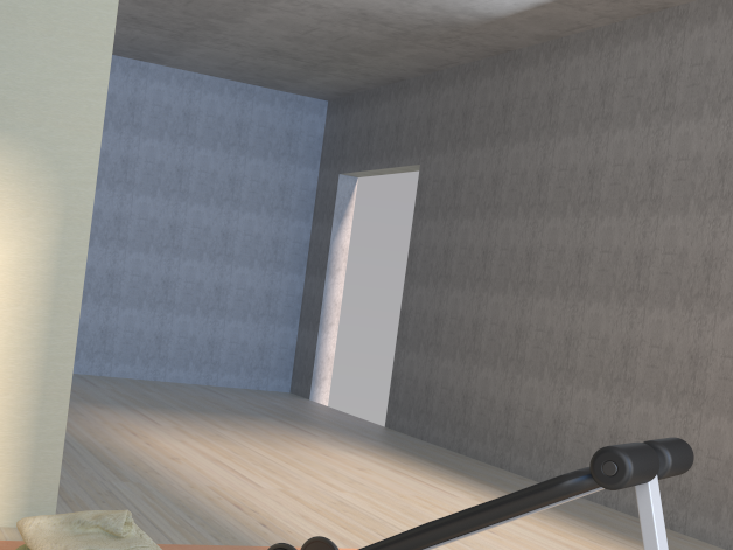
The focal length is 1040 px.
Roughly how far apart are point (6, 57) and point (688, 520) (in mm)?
3877

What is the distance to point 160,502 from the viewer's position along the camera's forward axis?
4266mm

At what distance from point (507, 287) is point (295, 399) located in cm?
294

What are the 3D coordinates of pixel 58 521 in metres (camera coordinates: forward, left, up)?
(3.02, 0.92, -0.74)

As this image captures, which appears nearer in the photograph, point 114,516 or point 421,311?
point 114,516

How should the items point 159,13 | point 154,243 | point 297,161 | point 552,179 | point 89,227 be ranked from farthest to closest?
point 297,161 → point 154,243 → point 159,13 → point 552,179 → point 89,227

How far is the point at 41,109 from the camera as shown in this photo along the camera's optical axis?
139 inches

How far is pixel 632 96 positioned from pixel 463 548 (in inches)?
119

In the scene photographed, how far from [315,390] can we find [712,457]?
4.71 metres

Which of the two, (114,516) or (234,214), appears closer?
(114,516)

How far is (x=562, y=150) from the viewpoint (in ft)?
21.6

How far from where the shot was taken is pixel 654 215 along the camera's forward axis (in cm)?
578

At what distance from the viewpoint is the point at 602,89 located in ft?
20.7

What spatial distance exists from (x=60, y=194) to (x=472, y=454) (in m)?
4.12

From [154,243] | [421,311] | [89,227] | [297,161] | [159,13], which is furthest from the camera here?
[297,161]

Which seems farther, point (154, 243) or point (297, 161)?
point (297, 161)

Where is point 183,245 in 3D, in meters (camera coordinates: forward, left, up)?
(9.21, 1.64, 0.26)

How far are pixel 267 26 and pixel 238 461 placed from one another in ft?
10.7

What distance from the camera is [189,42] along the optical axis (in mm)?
8070

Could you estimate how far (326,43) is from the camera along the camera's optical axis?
25.0 ft

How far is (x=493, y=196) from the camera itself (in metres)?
7.18

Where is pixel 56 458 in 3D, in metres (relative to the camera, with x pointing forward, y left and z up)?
(3.60, 1.10, -0.65)

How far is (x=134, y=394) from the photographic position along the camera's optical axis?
7.93 metres
